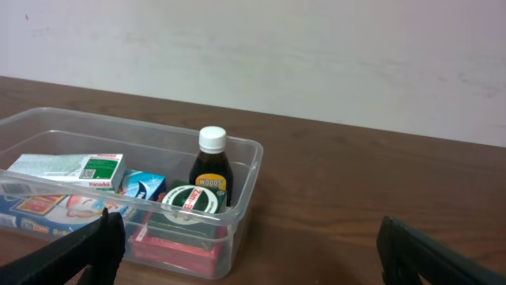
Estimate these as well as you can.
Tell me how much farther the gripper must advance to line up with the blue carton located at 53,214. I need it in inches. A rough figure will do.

Roughly 6 inches.

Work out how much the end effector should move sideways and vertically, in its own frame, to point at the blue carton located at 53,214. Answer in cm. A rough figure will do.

Move 22 centimeters to the left and 12 centimeters down.

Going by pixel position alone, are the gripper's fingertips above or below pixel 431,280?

In the shot, the gripper's fingertips are above pixel 431,280.

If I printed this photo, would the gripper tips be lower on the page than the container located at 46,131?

Yep.

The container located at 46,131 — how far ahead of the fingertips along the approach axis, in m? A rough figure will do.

About 0.25 meters, forward only.

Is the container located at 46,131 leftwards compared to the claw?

yep

